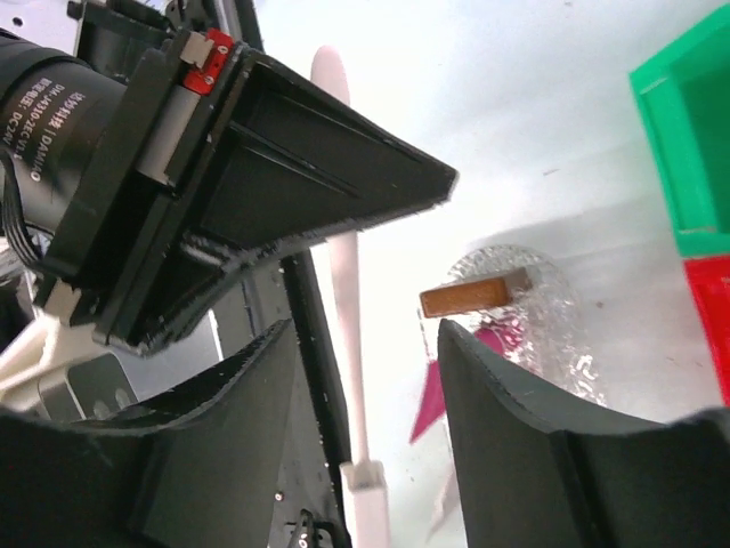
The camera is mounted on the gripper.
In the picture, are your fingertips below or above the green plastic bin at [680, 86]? below
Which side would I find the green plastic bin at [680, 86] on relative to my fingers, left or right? right
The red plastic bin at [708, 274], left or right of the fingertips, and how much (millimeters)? right by 201
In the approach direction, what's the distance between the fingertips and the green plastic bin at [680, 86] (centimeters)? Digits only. 16.4
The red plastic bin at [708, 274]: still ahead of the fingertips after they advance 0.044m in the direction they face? yes
